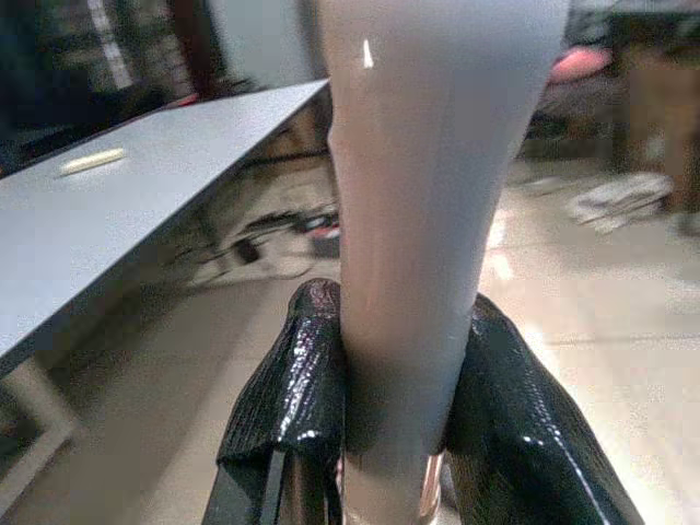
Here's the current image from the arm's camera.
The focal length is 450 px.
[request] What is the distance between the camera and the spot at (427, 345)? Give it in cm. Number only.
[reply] 6.5
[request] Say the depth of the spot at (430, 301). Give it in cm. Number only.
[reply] 6.0
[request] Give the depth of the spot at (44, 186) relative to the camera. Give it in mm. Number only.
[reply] 870
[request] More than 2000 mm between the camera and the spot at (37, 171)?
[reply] No.
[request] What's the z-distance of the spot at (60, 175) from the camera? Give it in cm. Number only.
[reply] 92.9
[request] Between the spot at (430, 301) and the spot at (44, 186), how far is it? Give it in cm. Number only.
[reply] 103.3
